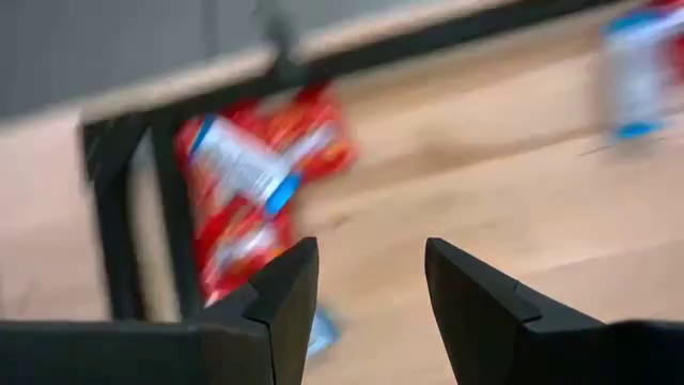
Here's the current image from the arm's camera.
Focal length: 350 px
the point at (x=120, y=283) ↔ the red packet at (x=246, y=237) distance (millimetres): 109
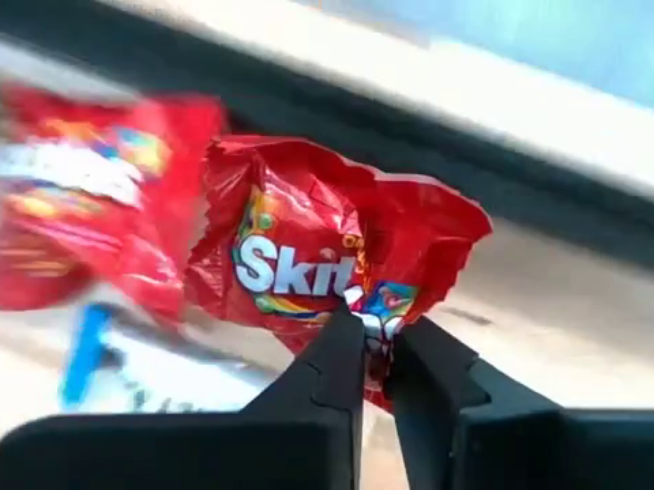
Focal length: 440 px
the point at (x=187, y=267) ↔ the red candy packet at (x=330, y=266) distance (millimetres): 43
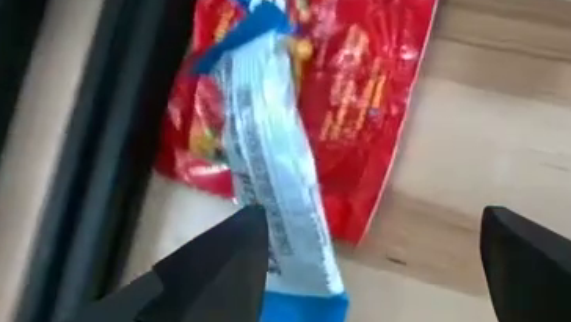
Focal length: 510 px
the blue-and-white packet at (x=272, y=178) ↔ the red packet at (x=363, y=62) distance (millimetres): 42
